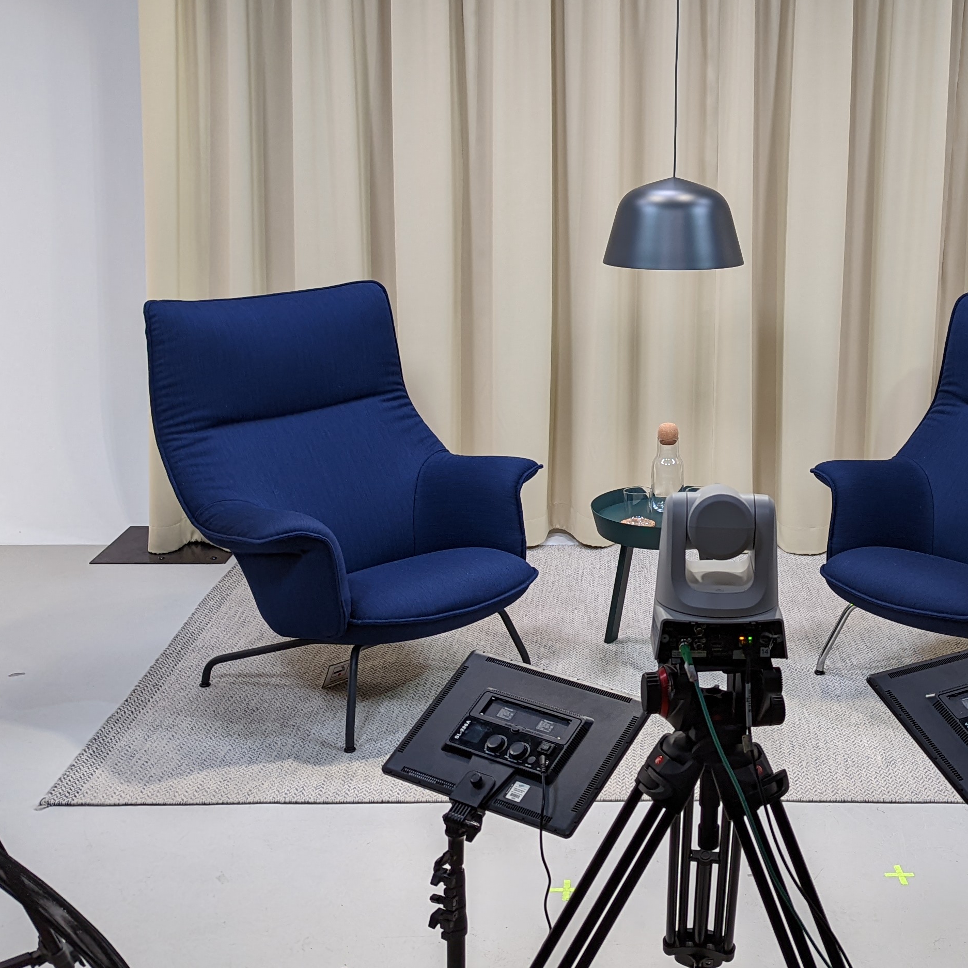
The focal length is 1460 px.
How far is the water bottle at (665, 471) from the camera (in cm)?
427.0
